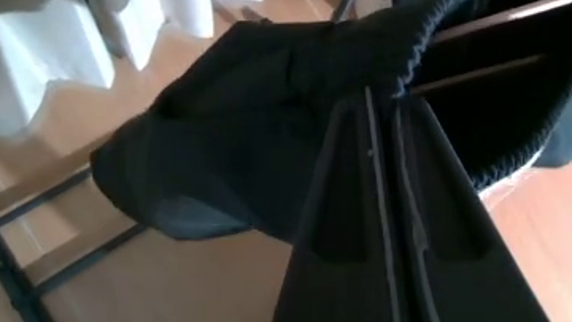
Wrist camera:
- How far does the camera sit from point column 11, row 72? Give it in cm. Leave out the unit.
= 102.5
- Find the distance between point column 569, row 278 and point column 11, row 72. Give it in cm. Leave out the unit.
= 135.7
- How far is point column 151, row 11 from me, looking through this camera? Give it in cm. Leave out the unit.
= 112.4
